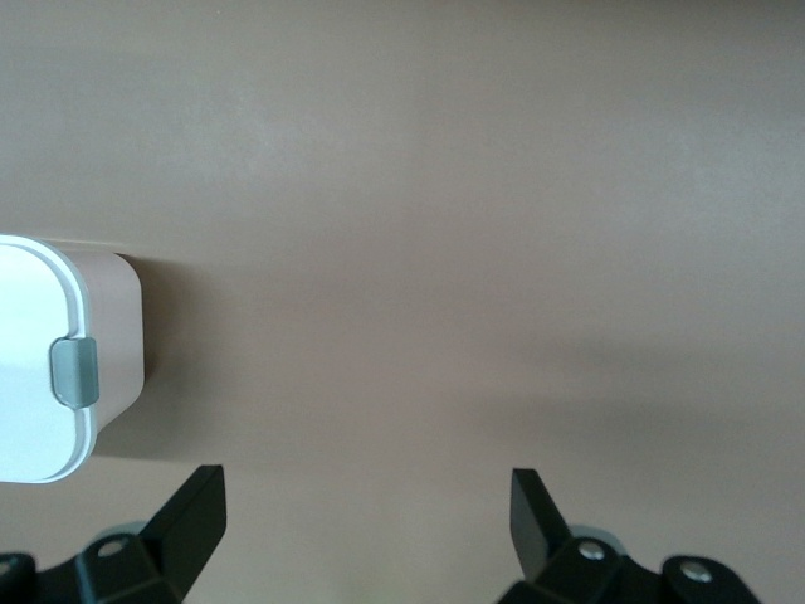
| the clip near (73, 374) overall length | 0.067 m |
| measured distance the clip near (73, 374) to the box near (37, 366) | 0.036 m |
